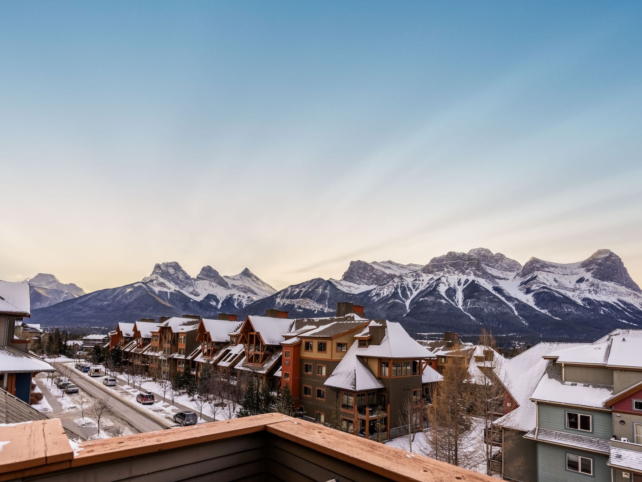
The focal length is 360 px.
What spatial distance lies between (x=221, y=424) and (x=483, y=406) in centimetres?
3279

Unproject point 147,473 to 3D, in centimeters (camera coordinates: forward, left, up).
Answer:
(263, 128, -172)

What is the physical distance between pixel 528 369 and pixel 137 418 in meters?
33.0

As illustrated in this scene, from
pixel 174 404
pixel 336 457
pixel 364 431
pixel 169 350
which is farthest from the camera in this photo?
pixel 169 350

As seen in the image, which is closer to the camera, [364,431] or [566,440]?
[566,440]

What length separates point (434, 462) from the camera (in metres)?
2.44

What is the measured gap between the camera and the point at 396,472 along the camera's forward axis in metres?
2.28

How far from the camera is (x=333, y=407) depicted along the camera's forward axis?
30.2 meters

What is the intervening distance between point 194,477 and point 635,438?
2318 centimetres

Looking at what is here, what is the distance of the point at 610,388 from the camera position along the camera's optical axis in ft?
62.0

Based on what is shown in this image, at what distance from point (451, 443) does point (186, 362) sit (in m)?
39.3

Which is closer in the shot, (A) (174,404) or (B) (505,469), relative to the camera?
(B) (505,469)

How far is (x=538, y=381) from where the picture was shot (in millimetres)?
23594

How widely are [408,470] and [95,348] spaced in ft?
288

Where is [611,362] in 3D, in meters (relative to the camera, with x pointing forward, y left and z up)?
(18.67, -15.24, -6.34)

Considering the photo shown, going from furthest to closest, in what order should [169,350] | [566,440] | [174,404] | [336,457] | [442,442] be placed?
[169,350]
[174,404]
[442,442]
[566,440]
[336,457]

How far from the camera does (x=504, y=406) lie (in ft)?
82.9

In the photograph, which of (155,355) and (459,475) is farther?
(155,355)

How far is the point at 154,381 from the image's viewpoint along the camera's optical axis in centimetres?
5600

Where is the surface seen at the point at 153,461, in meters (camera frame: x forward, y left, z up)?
(2.66, 1.26, -1.65)

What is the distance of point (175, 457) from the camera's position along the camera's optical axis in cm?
279

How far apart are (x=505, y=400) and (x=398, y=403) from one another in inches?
341

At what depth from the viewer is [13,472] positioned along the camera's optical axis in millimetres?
2012
